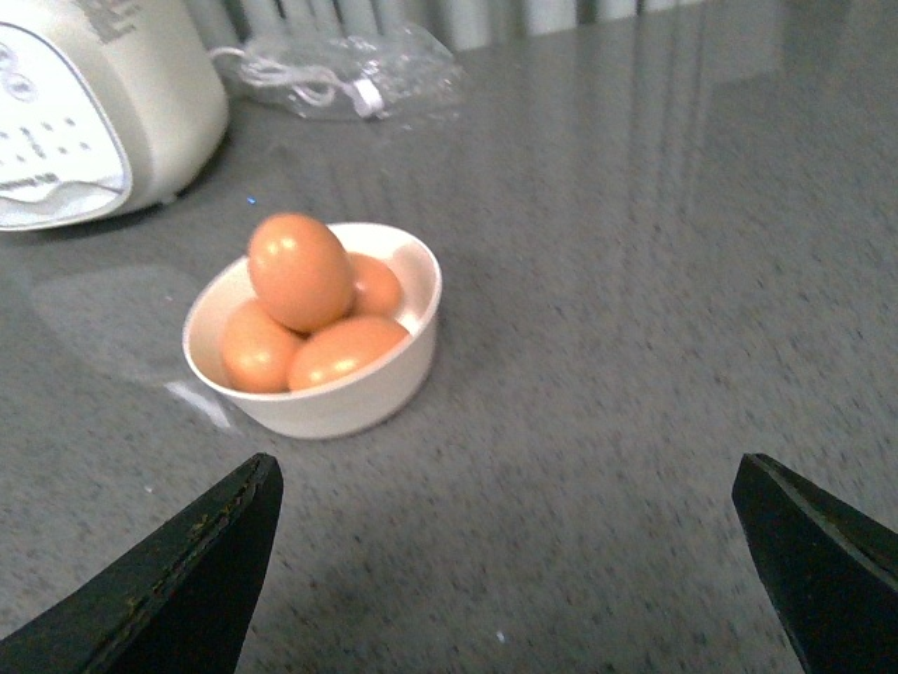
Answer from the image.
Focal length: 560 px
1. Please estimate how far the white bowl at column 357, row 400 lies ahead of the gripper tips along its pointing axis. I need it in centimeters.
Estimated 11.1 cm.
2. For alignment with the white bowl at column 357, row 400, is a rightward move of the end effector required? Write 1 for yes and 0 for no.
0
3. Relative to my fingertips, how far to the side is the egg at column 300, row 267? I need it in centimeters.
6.9 cm to the left to line up with the egg at column 300, row 267.
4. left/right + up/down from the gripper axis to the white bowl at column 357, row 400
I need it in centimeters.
The alignment correction needed for the white bowl at column 357, row 400 in the gripper's own frame is 4.7 cm to the left and 6.6 cm down.
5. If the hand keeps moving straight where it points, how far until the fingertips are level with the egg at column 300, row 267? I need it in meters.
Around 0.136 m to go.
